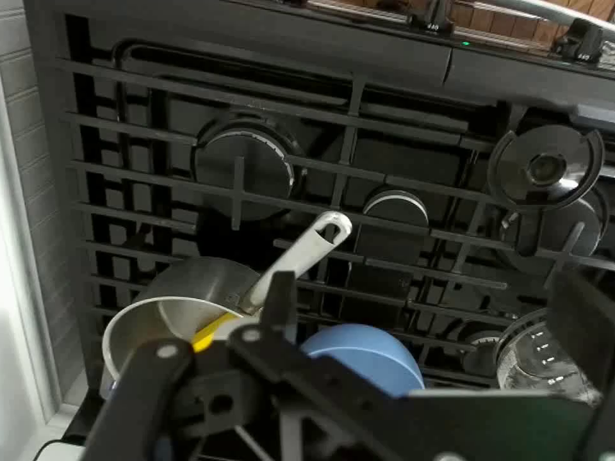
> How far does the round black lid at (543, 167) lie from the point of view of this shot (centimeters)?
42.1
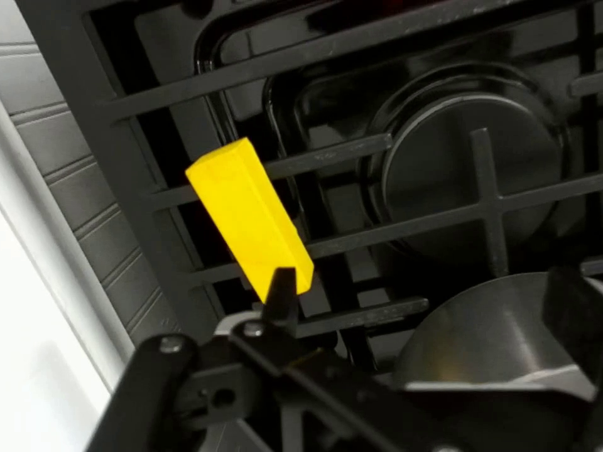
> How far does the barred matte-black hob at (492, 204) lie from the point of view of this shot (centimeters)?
23.8
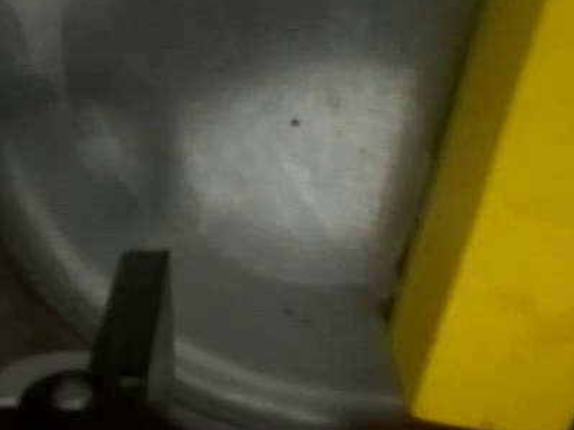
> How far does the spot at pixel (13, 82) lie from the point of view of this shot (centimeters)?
16.8
